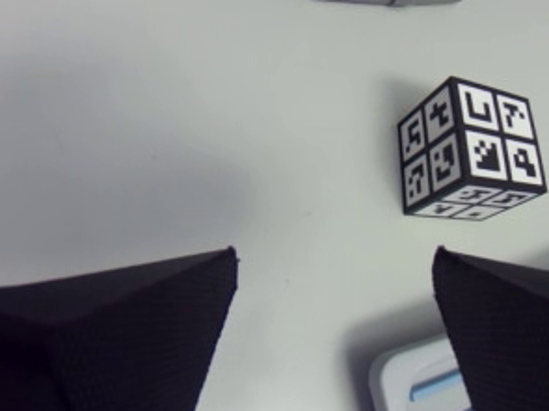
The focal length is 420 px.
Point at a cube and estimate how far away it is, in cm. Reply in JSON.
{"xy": [471, 162], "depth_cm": 19.9}
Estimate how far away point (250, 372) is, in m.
0.177
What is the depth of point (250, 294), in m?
0.193
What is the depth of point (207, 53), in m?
0.236
